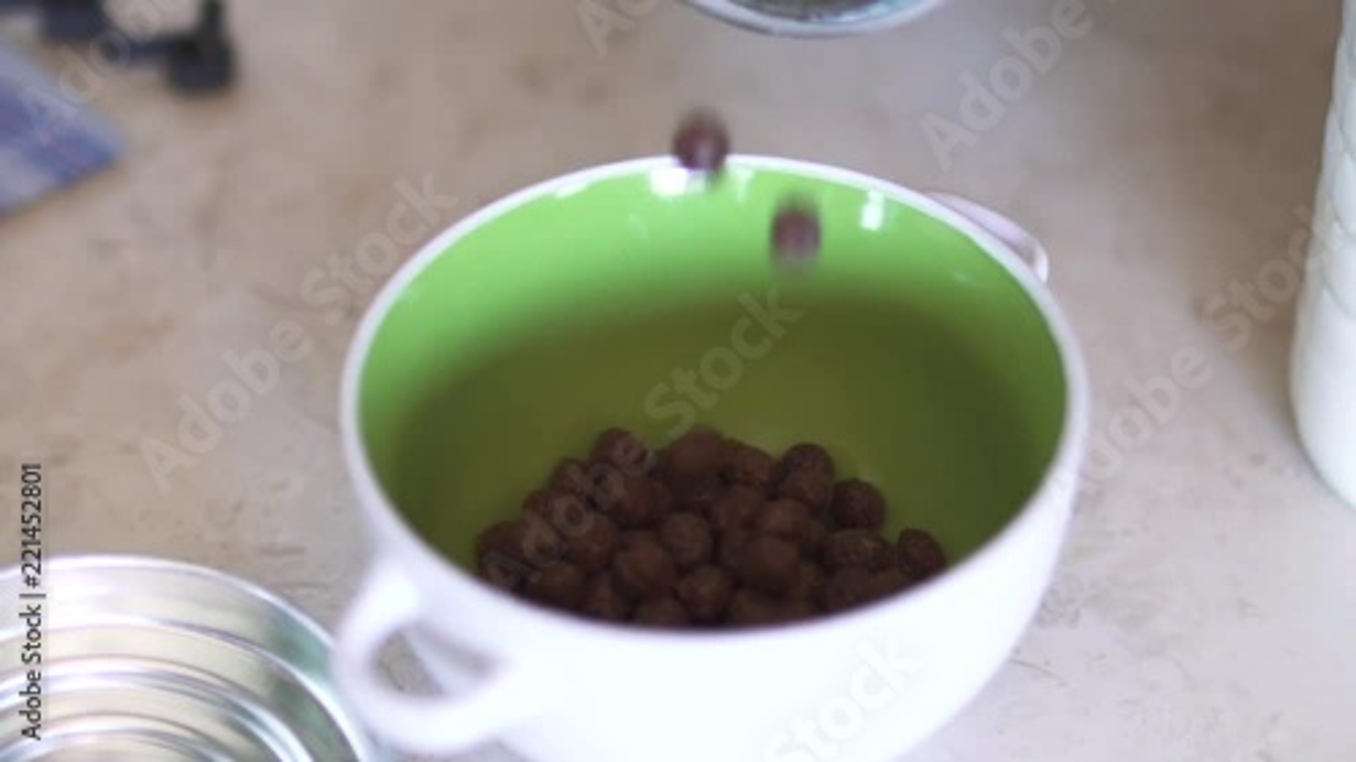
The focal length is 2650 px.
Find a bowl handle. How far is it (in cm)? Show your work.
Pixel: (413, 711)
Edge pixels: (345, 619), (494, 736)
Span in pixels = sqrt((494 - 345)**2 + (736 - 619)**2) = 189 px
Real span ~ 2.7 cm
Depth = focal length * real span / span in pixels = 2650 * 2.7 / 189 = 37.9 cm
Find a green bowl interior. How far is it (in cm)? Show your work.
Pixel: (711, 351)
Edge pixels: (370, 351), (1059, 356)
Span in pixels = sqrt((1059 - 370)**2 + (356 - 351)**2) = 689 px
Real span ~ 12.2 cm
Depth = focal length * real span / span in pixels = 2650 * 12.2 / 689 = 46.9 cm
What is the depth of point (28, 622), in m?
0.471
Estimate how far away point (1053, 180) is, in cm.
55.4
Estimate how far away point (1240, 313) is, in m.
0.517
